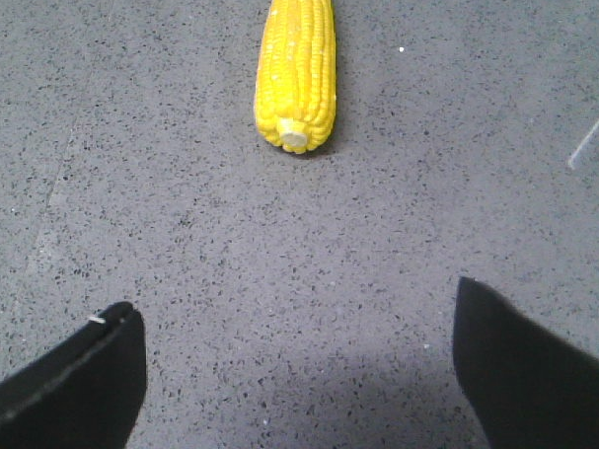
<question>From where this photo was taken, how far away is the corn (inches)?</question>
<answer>11.1 inches, roughly.</answer>
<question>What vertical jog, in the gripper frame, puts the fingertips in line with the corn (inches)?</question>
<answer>Roughly 1.1 inches up.</answer>
